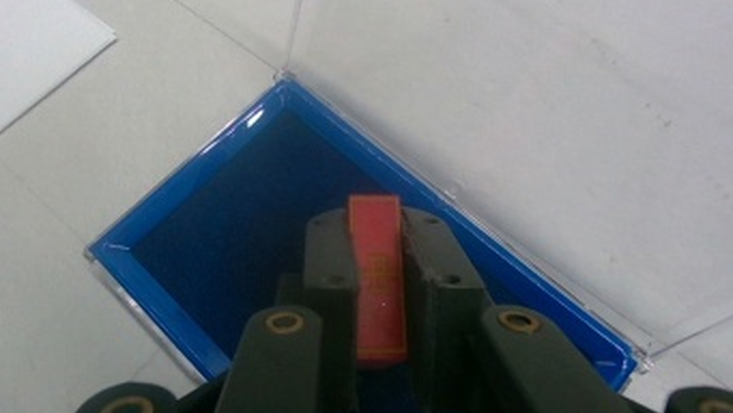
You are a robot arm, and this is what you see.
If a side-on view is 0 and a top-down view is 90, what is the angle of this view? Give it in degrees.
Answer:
68
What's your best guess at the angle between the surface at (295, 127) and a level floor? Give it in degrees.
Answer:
3
